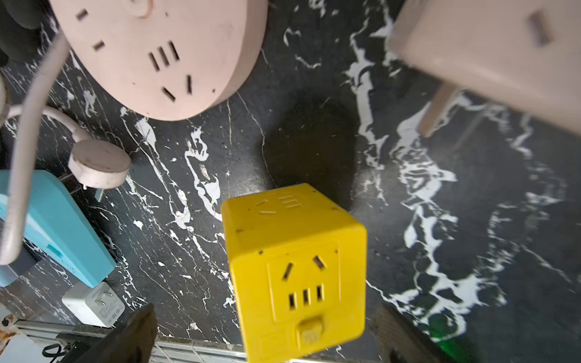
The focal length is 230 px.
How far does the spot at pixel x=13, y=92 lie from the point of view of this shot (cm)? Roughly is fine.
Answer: Close to 17 cm.
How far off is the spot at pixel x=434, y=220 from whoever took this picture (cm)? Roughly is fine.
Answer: I'd say 15 cm.
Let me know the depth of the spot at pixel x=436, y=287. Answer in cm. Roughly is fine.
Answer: It's 17 cm away.
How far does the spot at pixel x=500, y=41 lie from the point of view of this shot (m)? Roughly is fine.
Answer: Estimated at 0.06 m.
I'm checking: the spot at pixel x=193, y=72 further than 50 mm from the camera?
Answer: Yes
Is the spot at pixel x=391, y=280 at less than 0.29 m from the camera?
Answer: Yes
